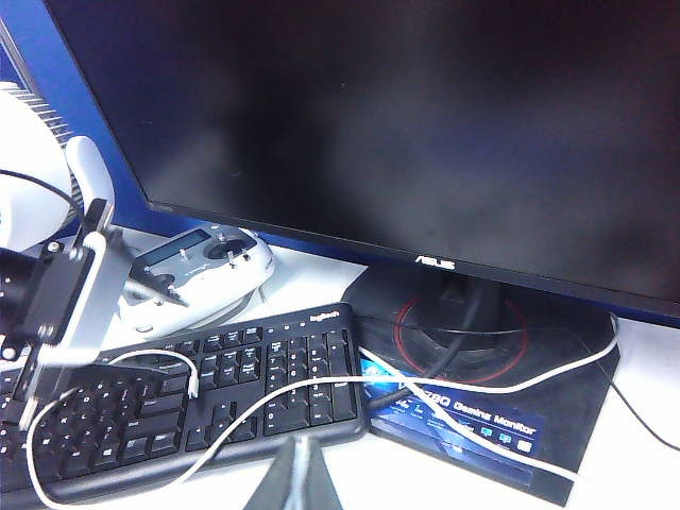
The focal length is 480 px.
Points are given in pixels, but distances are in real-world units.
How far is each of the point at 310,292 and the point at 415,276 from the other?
0.406 feet

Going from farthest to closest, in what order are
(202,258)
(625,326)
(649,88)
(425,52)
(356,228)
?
(202,258) → (625,326) → (356,228) → (425,52) → (649,88)

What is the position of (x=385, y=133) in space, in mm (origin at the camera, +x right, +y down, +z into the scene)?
(24, -75, 302)

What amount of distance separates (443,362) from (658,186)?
0.219 m

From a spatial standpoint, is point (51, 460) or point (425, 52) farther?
point (51, 460)

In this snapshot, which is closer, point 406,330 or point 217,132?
point 217,132

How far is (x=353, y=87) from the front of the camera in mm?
291

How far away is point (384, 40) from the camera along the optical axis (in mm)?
262

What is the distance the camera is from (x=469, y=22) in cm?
23.6

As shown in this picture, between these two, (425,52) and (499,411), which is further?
(499,411)

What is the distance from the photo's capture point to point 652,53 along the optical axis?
0.209m

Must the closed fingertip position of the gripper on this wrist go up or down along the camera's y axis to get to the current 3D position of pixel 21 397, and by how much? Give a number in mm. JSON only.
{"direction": "down", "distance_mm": 58}

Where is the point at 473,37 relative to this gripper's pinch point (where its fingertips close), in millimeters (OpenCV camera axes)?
(72, -144, 144)

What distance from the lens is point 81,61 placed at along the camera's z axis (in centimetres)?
39.7

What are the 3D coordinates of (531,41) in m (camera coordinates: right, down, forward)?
(0.087, -0.100, 0.229)

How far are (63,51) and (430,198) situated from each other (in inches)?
21.52

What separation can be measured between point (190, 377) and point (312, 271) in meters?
0.207

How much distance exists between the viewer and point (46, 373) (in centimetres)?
31.1

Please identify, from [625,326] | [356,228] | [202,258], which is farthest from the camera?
[202,258]

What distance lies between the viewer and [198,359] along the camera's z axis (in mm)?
466

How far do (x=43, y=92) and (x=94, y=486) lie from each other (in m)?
0.559

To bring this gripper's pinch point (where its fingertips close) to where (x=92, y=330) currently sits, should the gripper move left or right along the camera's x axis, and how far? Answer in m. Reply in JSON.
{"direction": "left", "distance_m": 0.139}

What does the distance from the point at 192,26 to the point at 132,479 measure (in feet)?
1.116

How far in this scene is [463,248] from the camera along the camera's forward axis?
33.5cm

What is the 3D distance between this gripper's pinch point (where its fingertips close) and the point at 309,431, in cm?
30.7

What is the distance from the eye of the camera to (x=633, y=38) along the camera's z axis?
20.9cm

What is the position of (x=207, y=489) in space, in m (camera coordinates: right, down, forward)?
(-0.112, 0.190, 0.392)
